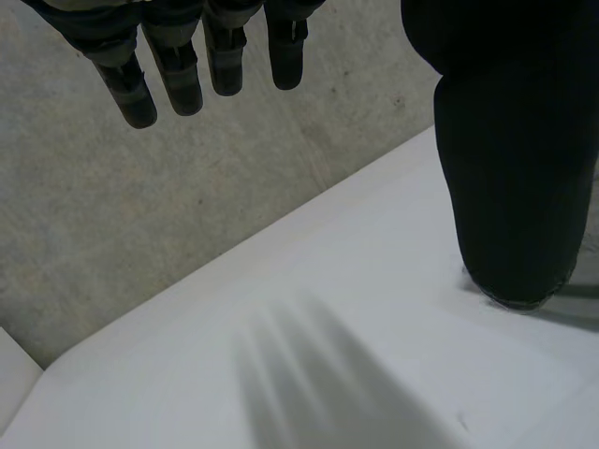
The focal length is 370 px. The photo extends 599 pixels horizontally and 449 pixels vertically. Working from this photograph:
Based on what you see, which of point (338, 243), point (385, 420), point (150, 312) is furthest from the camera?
point (150, 312)

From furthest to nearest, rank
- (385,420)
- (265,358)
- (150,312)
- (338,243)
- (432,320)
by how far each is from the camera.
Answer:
(150,312) > (338,243) > (265,358) > (432,320) > (385,420)

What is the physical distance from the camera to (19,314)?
1.894ft

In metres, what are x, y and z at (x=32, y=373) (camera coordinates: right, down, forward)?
(-0.410, 0.224, 0.557)

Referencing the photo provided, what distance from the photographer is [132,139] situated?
1.911ft

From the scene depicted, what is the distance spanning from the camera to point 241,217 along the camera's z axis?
66.1cm

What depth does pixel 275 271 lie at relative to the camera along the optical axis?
47.2cm

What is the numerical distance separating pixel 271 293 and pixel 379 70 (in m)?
0.49

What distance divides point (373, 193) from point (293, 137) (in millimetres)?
200

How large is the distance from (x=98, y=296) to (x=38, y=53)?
0.38 meters

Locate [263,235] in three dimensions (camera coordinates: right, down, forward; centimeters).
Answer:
(-6.4, 1.3, 63.7)

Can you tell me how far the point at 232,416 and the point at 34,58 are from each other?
0.56 m

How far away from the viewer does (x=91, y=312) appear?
2.005ft

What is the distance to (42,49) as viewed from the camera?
1.718 ft

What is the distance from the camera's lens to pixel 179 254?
2.096 ft

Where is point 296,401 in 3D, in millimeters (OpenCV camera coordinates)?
(-3, 121, 255)

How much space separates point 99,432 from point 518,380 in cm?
36.0

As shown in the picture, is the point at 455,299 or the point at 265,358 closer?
the point at 455,299

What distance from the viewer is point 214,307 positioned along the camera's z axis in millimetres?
468

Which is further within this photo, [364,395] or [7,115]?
[7,115]

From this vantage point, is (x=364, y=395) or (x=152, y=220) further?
(x=152, y=220)

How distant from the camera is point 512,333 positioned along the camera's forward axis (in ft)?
0.71

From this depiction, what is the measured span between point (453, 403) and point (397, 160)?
0.51 meters
